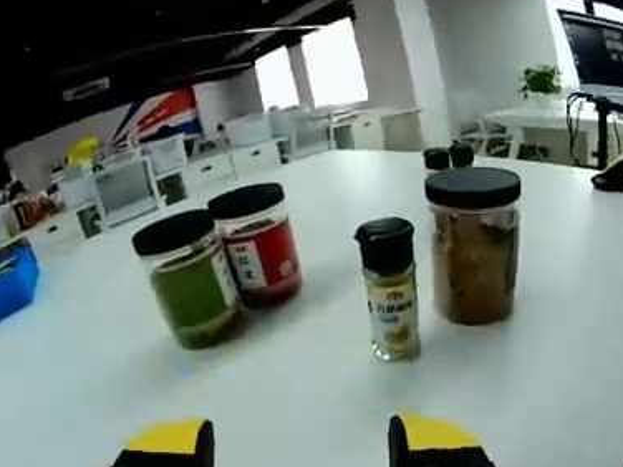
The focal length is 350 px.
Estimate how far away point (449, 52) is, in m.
4.278
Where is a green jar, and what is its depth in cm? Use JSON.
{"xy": [188, 279], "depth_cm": 30.9}
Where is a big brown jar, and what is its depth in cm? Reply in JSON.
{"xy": [473, 247], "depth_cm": 25.4}
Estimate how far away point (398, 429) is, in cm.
8.8
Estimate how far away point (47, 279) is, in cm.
69.0
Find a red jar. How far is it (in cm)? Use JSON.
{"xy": [257, 244], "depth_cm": 35.5}
